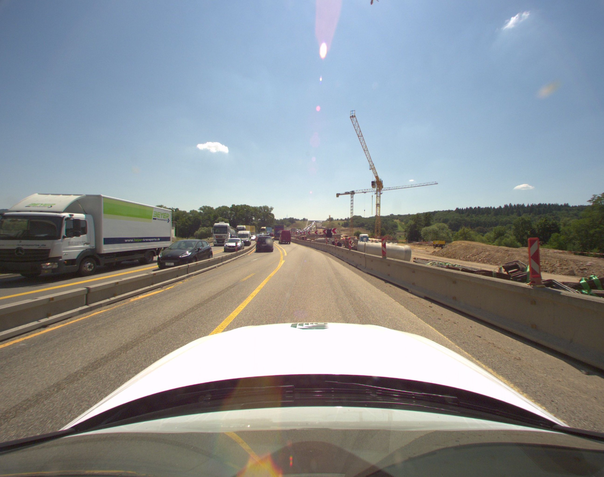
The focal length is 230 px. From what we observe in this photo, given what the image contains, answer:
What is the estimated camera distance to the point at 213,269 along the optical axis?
11047 mm

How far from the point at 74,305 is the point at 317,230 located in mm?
27379

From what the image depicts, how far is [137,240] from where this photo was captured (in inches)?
482

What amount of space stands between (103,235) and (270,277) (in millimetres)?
8029

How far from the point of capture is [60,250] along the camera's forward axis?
27.7 ft

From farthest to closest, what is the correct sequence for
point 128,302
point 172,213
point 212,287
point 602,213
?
point 602,213, point 172,213, point 212,287, point 128,302

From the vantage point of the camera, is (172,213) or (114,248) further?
(172,213)

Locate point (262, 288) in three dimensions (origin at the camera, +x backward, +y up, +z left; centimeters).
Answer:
(-689, -155, 132)

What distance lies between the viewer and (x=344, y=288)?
22.3 feet

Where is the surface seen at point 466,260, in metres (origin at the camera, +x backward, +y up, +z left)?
(-20.49, -2.11, -14.54)

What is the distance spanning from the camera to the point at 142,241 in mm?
12694

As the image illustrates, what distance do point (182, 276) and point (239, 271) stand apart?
8.29ft

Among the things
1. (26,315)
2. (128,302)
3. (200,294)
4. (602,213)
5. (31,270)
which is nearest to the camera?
(26,315)

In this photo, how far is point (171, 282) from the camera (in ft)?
24.8

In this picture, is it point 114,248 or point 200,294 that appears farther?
point 114,248

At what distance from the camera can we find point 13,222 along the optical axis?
8.51 meters

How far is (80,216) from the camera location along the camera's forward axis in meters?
9.18

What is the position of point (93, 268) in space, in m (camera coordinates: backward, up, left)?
(-9.64, -1.33, 9.06)

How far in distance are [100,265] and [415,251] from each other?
3546 cm

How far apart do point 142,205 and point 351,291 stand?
41.3 feet

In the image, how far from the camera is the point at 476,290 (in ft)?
13.8

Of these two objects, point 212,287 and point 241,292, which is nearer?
point 241,292

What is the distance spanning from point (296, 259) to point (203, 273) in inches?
291
